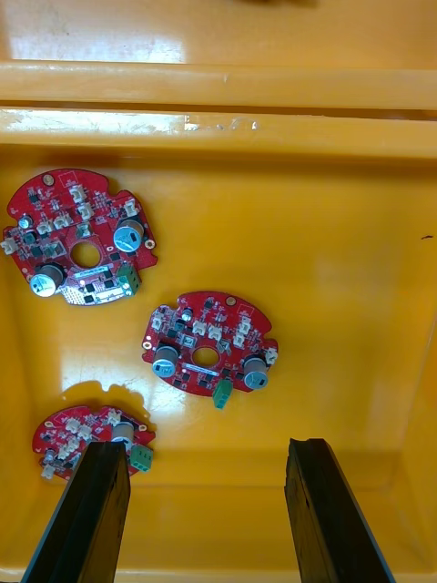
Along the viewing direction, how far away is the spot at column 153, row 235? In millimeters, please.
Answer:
I'd estimate 233 millimeters.
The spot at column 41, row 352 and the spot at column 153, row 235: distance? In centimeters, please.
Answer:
Straight line: 12.4 centimeters.
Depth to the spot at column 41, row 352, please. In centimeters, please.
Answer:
Roughly 26.3 centimeters from the viewpoint.
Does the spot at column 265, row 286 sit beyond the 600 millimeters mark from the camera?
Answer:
No.
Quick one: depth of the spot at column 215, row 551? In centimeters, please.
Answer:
About 26.8 centimeters from the camera.
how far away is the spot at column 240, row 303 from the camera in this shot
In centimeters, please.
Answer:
Its depth is about 23.4 centimeters.
